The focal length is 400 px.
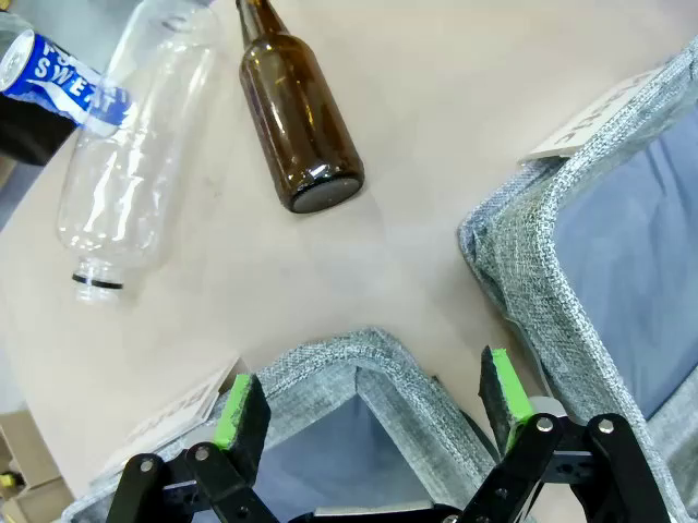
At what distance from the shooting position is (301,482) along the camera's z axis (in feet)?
0.79

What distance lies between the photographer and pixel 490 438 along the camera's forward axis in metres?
0.23

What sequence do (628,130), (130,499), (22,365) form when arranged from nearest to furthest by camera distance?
1. (130,499)
2. (628,130)
3. (22,365)

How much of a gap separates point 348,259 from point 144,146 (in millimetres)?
201

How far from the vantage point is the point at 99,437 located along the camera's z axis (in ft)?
0.91

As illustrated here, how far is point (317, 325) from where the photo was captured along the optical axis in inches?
10.03

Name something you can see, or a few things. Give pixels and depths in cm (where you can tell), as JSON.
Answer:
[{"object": "brown glass bottle", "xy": [298, 121]}, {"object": "smooth beige table", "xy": [436, 151], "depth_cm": 25.3}, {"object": "clear plastic bottle", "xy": [131, 165]}]

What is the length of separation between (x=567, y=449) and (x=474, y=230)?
0.557 ft

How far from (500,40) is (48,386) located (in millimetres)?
500

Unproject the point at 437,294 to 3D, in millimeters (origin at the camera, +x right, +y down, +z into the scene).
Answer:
(55, 17, 244)

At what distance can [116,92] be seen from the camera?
280 millimetres

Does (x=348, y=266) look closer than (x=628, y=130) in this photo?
No

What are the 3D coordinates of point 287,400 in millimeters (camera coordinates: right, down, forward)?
(-41, 85, 243)

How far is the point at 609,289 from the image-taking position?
219mm

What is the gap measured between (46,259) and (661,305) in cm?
51.6

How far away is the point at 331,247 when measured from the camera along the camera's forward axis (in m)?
0.26

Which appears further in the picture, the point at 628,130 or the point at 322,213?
the point at 322,213

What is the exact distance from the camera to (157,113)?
0.29 metres
